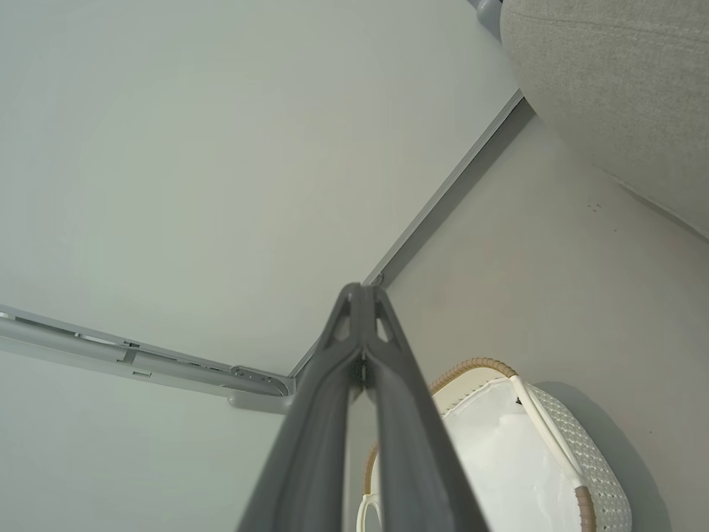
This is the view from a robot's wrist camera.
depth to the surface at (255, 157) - 0.665 m
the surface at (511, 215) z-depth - 0.674 m
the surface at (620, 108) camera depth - 0.253 m
